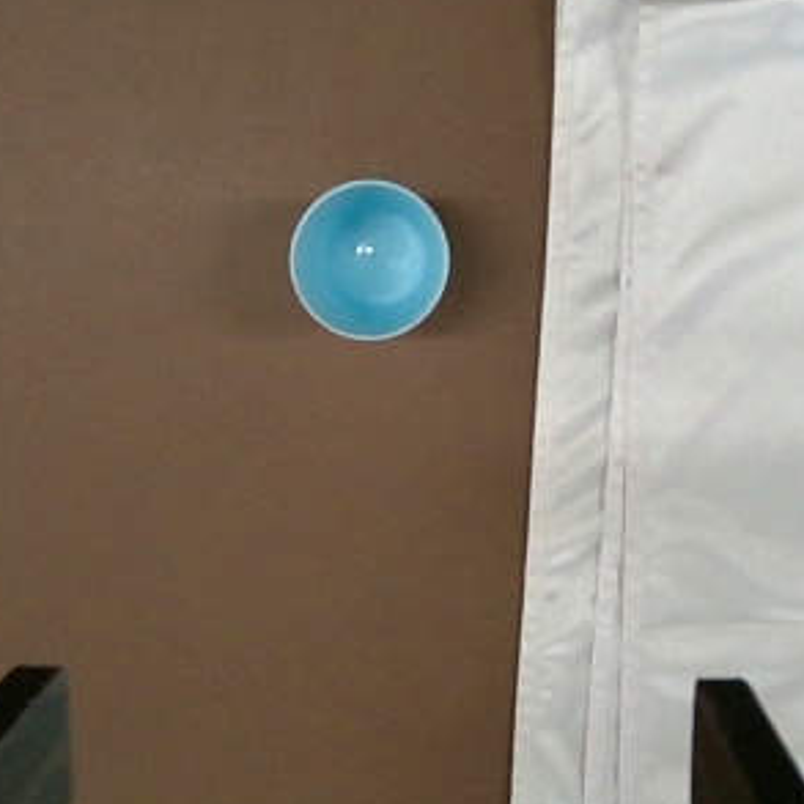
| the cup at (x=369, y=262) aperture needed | 8.3 centimeters |
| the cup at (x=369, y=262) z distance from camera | 59.1 centimeters |
